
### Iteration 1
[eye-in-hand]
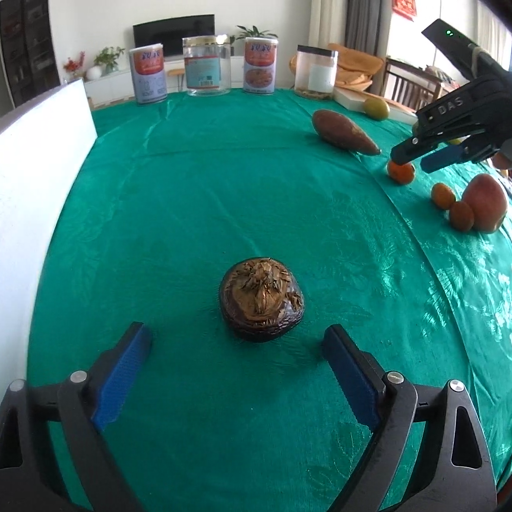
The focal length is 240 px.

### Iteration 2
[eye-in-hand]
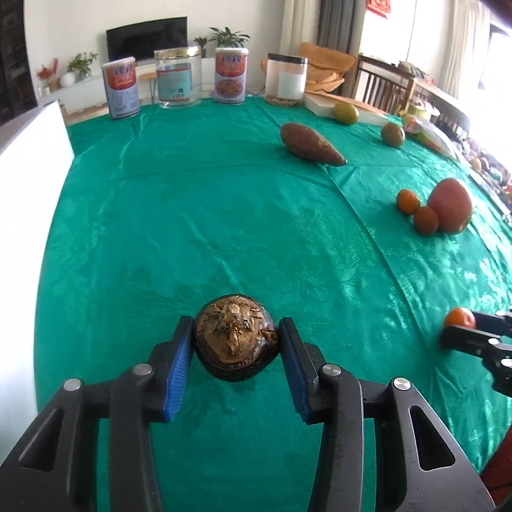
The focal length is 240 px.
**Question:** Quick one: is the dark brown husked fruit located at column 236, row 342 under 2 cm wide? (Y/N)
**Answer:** N

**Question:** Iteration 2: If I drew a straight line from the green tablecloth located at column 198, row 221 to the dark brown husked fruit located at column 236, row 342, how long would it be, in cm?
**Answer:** 12.6

